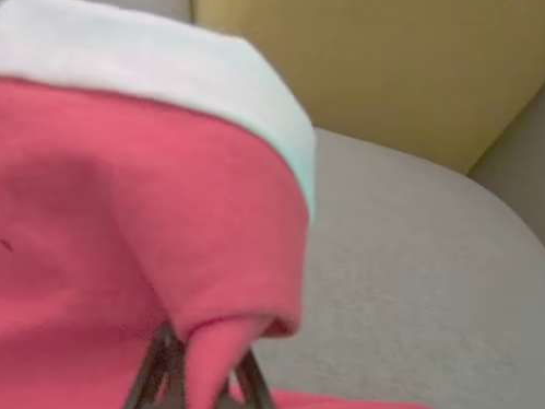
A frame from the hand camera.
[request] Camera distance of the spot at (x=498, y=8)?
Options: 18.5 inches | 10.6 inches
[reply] 18.5 inches
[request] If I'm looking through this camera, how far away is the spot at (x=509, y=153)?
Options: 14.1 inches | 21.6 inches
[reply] 21.6 inches
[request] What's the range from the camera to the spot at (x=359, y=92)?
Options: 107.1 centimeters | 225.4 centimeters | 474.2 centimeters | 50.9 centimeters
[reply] 50.9 centimeters
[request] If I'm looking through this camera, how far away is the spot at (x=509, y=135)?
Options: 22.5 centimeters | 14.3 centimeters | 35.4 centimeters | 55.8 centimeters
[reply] 55.8 centimeters
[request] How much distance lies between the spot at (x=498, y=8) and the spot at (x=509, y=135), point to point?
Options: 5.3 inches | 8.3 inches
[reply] 5.3 inches
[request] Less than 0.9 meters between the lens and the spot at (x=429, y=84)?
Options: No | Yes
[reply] Yes
